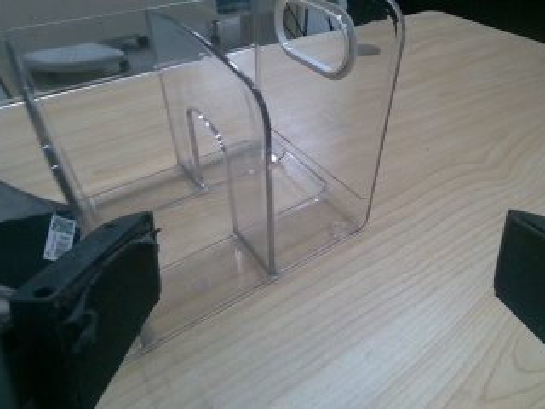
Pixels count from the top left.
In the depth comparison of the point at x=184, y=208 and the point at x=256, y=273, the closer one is the point at x=256, y=273.
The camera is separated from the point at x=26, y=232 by 24.1 cm.
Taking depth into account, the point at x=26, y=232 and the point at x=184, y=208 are 10.1 cm apart.
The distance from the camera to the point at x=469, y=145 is 33.7 cm.
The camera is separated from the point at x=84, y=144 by 31.0 cm.
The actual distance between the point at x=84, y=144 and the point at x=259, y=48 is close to 16.4 cm.
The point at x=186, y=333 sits 20.7 cm from the camera.
